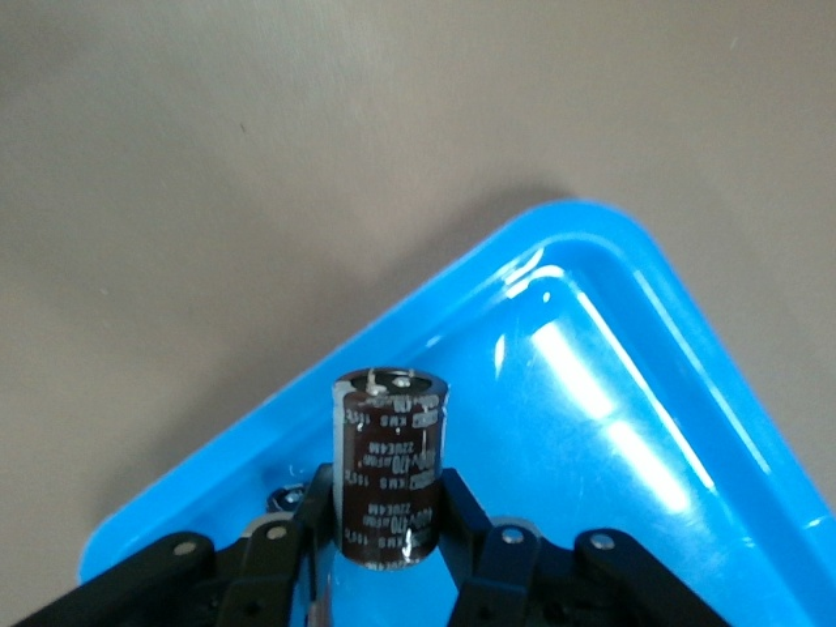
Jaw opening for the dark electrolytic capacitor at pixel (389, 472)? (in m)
0.028 m
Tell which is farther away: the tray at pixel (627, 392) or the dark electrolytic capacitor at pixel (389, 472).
the tray
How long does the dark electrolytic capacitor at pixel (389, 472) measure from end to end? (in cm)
5.2 cm
